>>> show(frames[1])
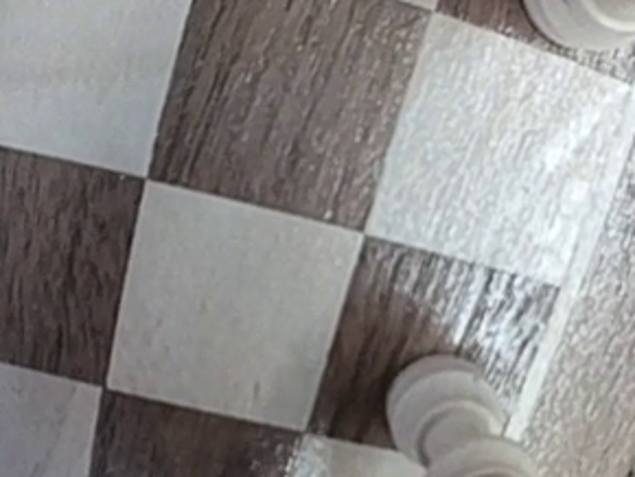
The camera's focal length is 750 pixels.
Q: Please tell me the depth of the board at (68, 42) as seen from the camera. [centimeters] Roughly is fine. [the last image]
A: 9
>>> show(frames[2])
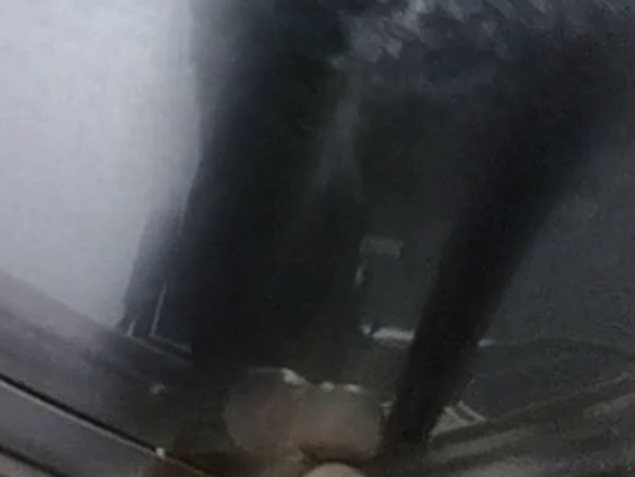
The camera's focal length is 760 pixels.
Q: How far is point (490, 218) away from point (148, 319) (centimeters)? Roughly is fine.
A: 4
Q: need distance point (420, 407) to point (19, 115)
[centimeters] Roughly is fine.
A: 5
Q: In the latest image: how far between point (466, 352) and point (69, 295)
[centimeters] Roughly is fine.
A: 4
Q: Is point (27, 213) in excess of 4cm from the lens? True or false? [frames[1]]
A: true
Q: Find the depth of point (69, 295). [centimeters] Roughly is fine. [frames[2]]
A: 7
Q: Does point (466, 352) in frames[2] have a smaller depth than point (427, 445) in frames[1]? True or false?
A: true
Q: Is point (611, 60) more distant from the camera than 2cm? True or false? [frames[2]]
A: true
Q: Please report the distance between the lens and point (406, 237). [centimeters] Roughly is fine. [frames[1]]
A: 10
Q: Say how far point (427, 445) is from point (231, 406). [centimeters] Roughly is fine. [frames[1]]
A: 3
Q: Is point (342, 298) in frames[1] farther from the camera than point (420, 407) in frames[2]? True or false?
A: true
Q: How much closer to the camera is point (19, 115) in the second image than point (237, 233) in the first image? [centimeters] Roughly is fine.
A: 5
